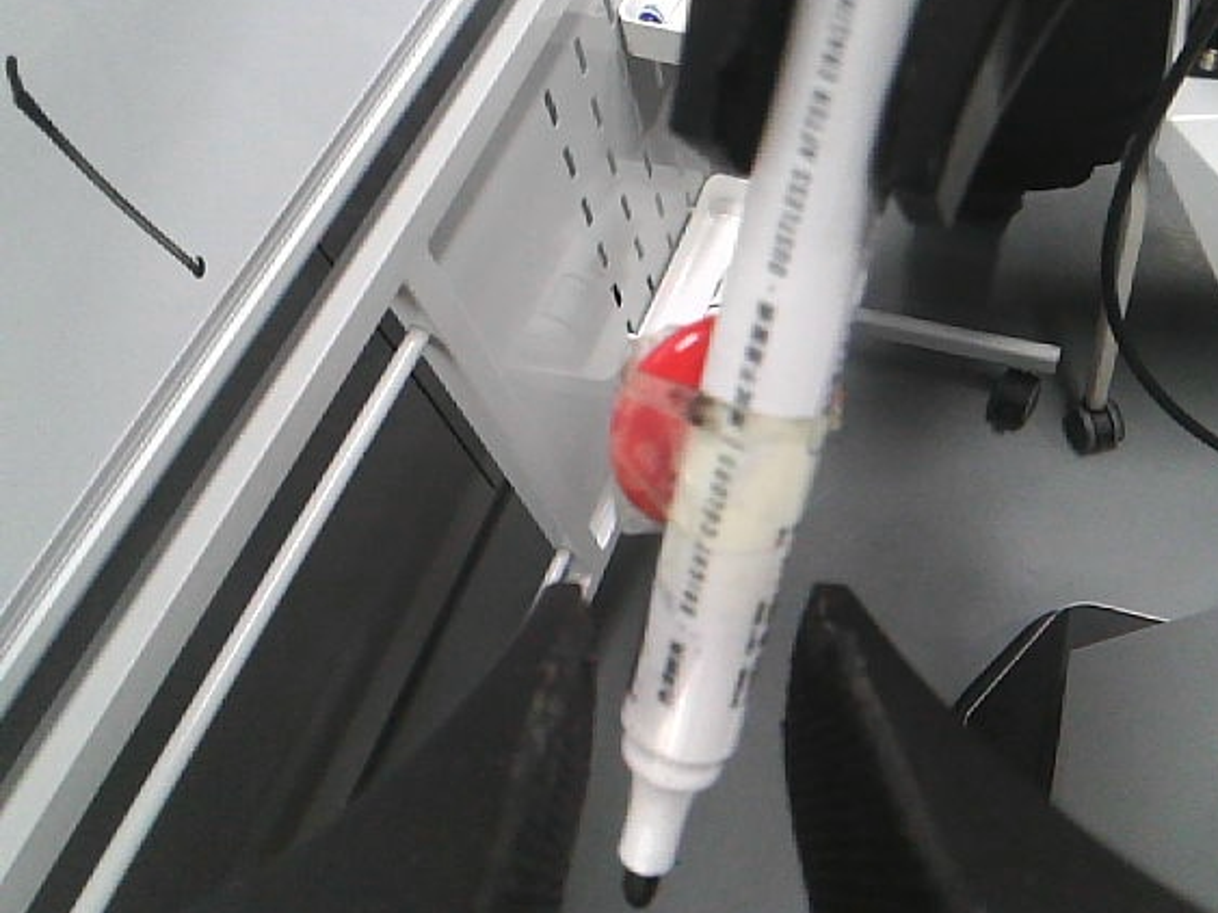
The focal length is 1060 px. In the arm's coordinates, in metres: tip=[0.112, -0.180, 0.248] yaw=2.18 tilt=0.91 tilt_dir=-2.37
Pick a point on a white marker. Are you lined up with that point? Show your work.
White marker: at (747, 470)
Where the gripper would land if lowered straight down: (715, 699)
Gap right in the picture ≈ 0.007 m
Gap up in the picture ≈ 0.016 m
Picture right, in the arm's axes = (cos(yaw), sin(yaw)) = (cos(2.18), sin(2.18)) = (-0.572, 0.820)
Picture up, in the arm's axes = (-sin(yaw), cos(yaw)) = (-0.820, -0.572)
Move = gap right × picture right + gap up × picture up = 0.007 × (-0.572, 0.820) + 0.016 × (-0.820, -0.572) = (-0.017, -0.003) m
Goal = tip + move = (0.112, -0.180) + (-0.017, -0.003) = (0.095, -0.183) m
Distance to move = √((-0.017)² + (-0.003)²) = 0.017 m
Lined up (within 0.02 m)? 0.017 < 0.02, so yes
